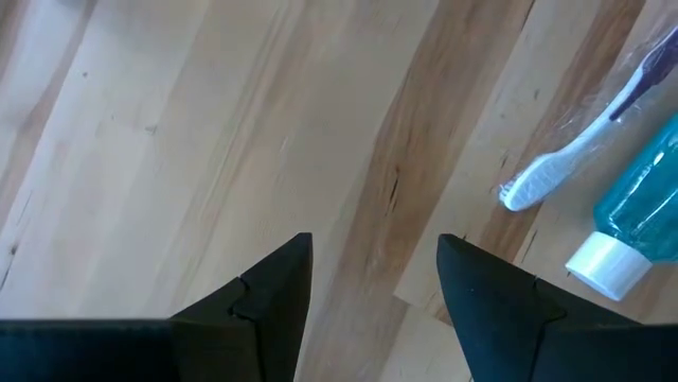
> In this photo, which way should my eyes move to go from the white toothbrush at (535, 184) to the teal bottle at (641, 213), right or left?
right
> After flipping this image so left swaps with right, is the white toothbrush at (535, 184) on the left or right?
left
